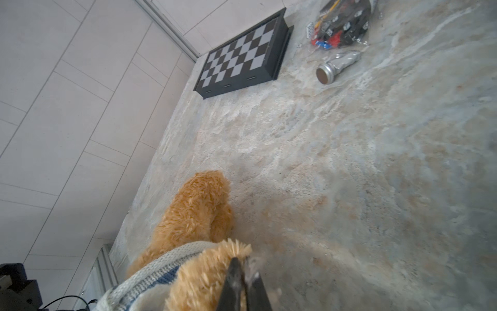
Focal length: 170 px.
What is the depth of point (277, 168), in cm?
26.5
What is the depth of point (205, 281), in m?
0.089
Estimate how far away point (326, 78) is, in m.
0.246
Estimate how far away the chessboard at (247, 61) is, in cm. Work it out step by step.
Real size ~ 25.0 cm
Endpoints: (197, 92), (289, 37)
Apparent size = sqrt((289 - 197)**2 + (92 - 37)**2) = 107 px
Distance from the camera = focal length * real size / apparent size = 170 * 25.0 / 107 = 39.7 cm
